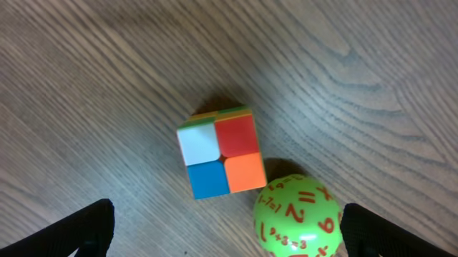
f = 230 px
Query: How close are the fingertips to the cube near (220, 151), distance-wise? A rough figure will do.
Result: Approximately 0.06 metres
